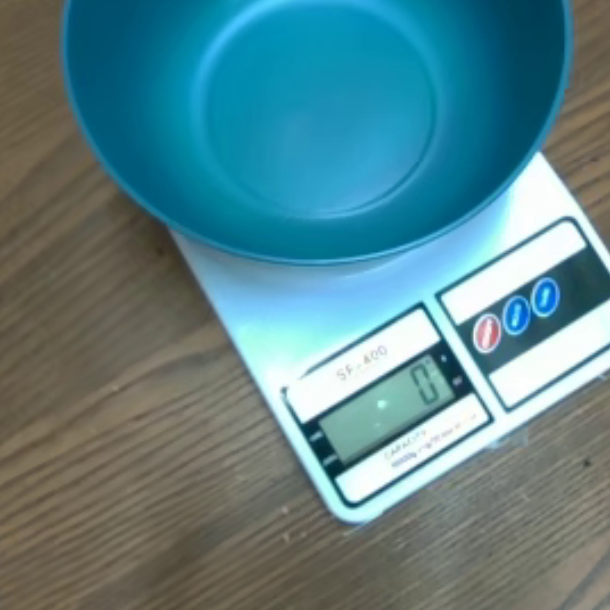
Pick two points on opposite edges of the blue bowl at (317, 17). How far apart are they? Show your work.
Physical size ≈ 16.5 cm
Opposite edges: (64, 67), (567, 67)
Apparent size = 567 - 64 = 503 px
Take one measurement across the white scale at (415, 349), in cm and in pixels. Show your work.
Physical size ≈ 15.2 cm
Opposite edges: (260, 387), (571, 198)
Apparent size = sqrt((571 - 260)^2 + (387 - 198)^2) = 364 px
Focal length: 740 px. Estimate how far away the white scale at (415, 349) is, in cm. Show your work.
Distance from the camera = focal length * physical size / apparent size = 740 * 15.2 / 364 = 30.9 cm
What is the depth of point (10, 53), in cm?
35.7
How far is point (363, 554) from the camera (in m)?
0.30
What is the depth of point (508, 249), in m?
0.31
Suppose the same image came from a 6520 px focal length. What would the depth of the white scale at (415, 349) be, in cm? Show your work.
Distance from the camera = focal length * physical size / apparent size = 6520 * 15.2 / 364 = 272.3 cm
